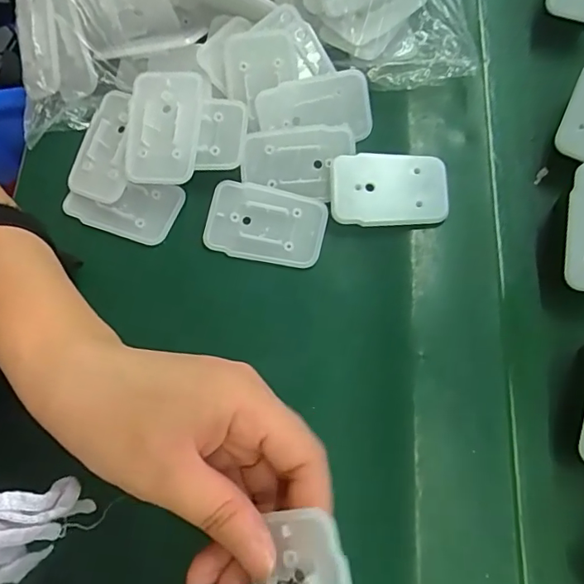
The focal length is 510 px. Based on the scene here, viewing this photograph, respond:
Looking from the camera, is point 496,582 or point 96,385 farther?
point 496,582

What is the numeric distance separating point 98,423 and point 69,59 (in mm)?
245

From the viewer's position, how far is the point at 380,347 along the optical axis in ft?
0.94

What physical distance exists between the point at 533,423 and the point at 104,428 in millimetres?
216

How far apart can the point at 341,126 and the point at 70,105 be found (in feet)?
0.56

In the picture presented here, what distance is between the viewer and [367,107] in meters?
0.31

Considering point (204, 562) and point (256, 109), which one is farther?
point (256, 109)

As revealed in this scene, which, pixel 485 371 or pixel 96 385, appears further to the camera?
pixel 485 371

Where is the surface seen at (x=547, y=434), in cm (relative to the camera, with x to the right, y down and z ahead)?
(13.5, 7.6, 26.9)

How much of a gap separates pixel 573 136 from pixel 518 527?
0.21 metres

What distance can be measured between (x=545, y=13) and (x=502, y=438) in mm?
270

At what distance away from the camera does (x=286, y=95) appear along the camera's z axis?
29.8cm

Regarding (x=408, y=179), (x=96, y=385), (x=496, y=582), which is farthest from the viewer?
(x=408, y=179)

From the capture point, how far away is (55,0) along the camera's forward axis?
0.30m

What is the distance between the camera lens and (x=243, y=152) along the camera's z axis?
0.30 meters

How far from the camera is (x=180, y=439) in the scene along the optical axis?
178mm

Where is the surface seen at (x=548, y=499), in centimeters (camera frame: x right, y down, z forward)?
(13.2, 10.6, 26.1)

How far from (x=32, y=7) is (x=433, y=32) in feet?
0.80

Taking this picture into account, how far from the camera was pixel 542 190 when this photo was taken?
0.31 m

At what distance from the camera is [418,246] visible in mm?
293

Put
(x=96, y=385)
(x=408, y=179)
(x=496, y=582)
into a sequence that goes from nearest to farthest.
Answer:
(x=96, y=385), (x=496, y=582), (x=408, y=179)

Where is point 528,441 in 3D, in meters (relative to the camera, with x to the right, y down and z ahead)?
(0.125, 0.079, 0.268)

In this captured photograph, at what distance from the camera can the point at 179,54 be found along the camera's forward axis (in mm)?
307
